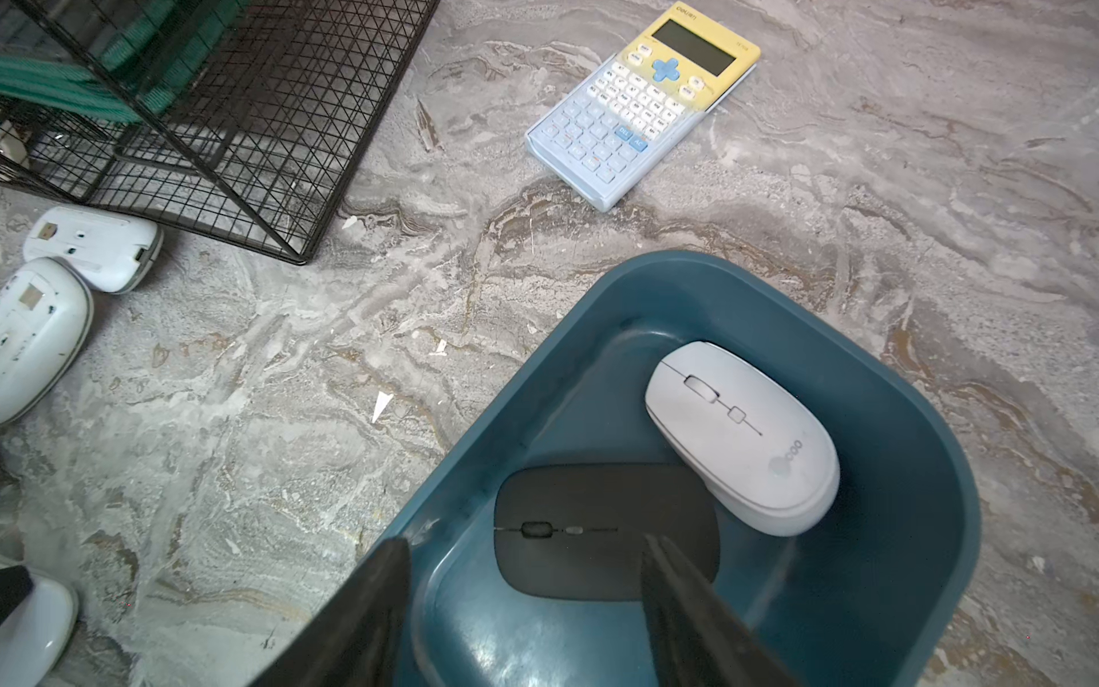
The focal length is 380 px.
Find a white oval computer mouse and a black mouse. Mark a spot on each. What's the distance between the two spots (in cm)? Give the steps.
White oval computer mouse: pixel (757, 447), depth ≈ 18.5 cm
Black mouse: pixel (577, 516), depth ≈ 18.9 cm
Offset in the image plane ≈ 9.2 cm
Depth offset = 18.9 - 18.5 = 0.4 cm
Straight-line distance = √(offset in the image plane² + depth offset²) = √(9.2² + 0.4²) = 9.2 cm
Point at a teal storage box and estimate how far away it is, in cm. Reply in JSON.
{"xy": [845, 595], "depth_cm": 16.3}
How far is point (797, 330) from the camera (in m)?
0.17
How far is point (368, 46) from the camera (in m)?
0.33
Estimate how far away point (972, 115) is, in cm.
25.9
